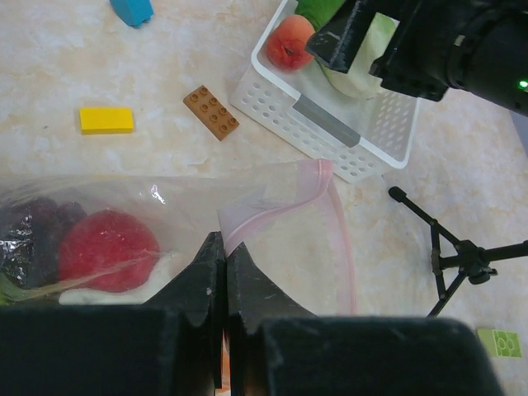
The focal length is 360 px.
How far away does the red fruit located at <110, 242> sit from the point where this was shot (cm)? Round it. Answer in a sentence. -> Looking through the camera, the red fruit located at <110, 242> is about 29 cm away.
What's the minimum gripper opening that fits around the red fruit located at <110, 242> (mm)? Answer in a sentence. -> Width-wise, the red fruit located at <110, 242> comes in at 77 mm.
